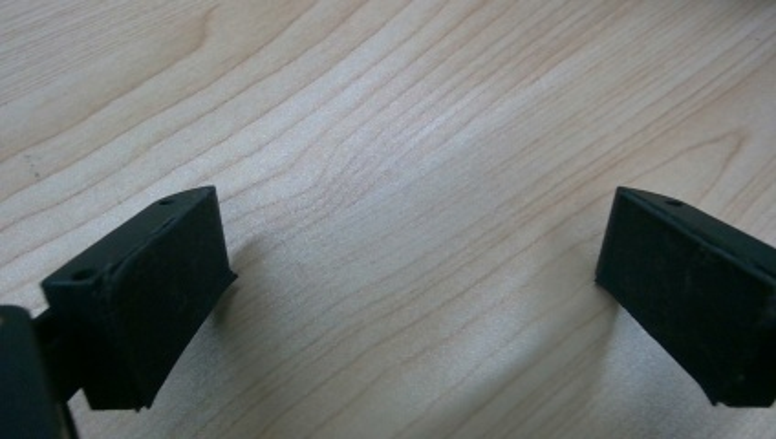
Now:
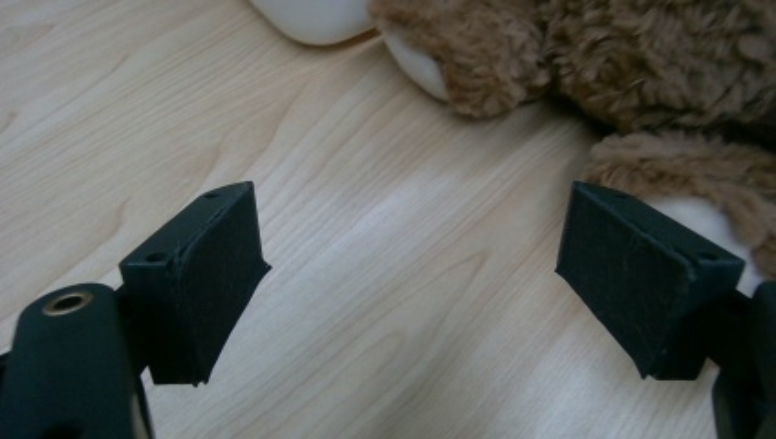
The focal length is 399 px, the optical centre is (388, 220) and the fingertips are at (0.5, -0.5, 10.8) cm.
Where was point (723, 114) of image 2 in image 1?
out of view
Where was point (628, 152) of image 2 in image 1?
out of view
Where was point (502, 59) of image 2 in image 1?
out of view
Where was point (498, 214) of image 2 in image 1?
[757, 85]
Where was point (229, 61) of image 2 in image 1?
out of view
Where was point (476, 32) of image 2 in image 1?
out of view
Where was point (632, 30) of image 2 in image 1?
out of view
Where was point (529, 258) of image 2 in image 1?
out of view
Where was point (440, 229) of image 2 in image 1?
[670, 95]
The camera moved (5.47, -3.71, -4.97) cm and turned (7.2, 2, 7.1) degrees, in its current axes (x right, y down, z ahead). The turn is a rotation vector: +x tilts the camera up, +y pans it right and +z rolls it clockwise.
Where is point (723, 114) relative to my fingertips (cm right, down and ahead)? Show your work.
Match in image 1: out of view, so can't triangulate
Depth ~ 13.5 cm
Right of the camera ~ 11.5 cm
Down from the camera ~ -3.6 cm
Offset = (right, down, depth) - fingertips = (11.5, -3.6, 13.5) - (0.5, -0.5, 10.8) = (11.0, -3.1, 2.7) cm
If I closed now, would that point be between the fingertips? no
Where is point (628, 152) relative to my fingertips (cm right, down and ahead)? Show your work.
Match in image 1: out of view, so can't triangulate
Depth ~ 14.2 cm
Right of the camera = (x - centre x) * depth / focal length = (628 - 388) * 14.2 / 399 = 8.5 cm
Down from the camera = (y - centre y) * depth / focal length = (152 - 220) * 14.2 / 399 = -2.4 cm
Offset = (right, down, depth) - fingertips = (8.5, -2.4, 14.2) - (0.5, -0.5, 10.8) = (8.0, -1.9, 3.4) cm
If I closed now, would that point be between the fingertips? no
